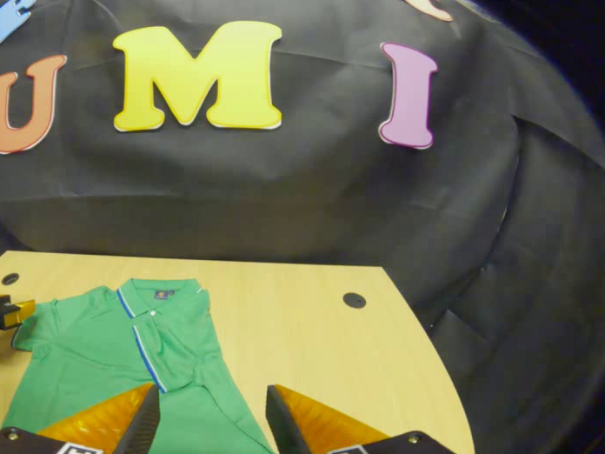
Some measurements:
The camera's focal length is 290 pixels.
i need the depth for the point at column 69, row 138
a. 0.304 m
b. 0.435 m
b. 0.435 m
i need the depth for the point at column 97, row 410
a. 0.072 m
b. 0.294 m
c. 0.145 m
a. 0.072 m
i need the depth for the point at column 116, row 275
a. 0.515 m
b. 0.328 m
a. 0.515 m
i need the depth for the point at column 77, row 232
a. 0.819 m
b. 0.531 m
b. 0.531 m
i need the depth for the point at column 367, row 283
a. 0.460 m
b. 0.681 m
b. 0.681 m
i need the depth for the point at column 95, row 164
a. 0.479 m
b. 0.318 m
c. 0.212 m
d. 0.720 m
a. 0.479 m
